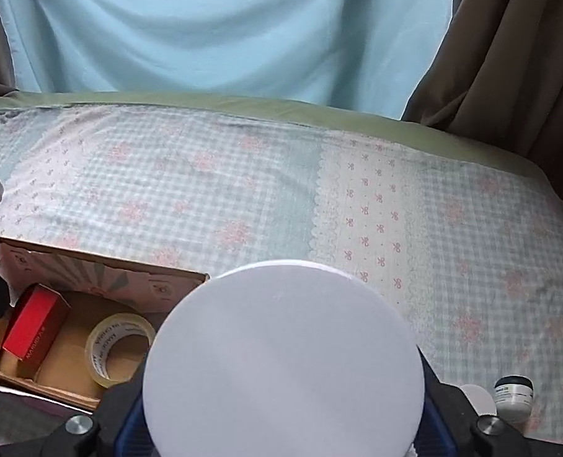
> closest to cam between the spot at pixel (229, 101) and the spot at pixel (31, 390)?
spot at pixel (31, 390)
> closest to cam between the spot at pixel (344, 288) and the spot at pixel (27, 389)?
spot at pixel (344, 288)
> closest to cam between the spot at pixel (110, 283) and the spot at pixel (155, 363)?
spot at pixel (155, 363)
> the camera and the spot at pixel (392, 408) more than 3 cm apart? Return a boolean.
true
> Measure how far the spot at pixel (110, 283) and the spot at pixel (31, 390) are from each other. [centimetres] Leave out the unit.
16.6
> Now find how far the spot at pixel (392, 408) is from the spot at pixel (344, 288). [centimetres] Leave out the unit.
3.2
